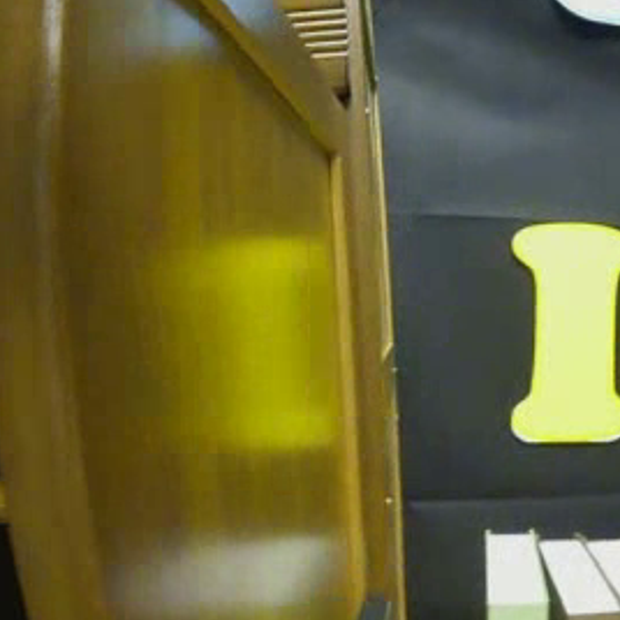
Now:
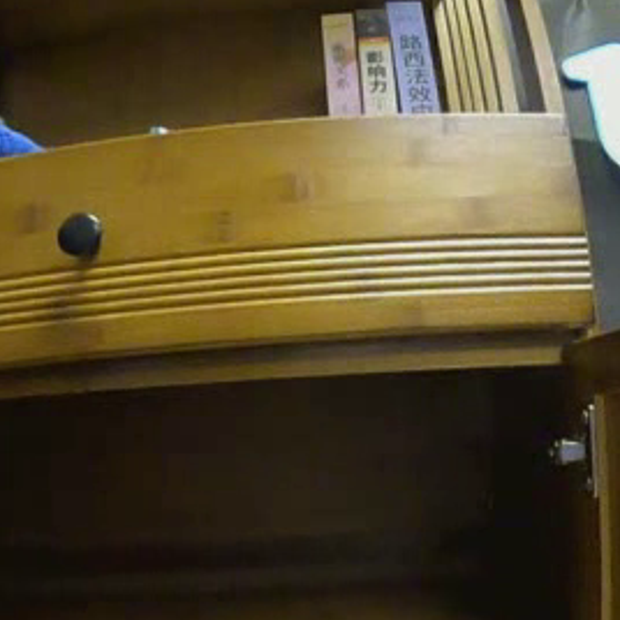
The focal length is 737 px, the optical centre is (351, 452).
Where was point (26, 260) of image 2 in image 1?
out of view
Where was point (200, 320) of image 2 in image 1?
out of view
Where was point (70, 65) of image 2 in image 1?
out of view
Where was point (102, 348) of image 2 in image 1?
out of view
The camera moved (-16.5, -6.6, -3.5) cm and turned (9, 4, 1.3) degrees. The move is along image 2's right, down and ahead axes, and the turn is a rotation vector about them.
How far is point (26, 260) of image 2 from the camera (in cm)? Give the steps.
In image 1: out of view, so can't triangulate
Estimated depth ≈ 38.4 cm
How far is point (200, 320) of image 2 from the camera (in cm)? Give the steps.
In image 1: out of view, so can't triangulate
Estimated depth ≈ 38.5 cm
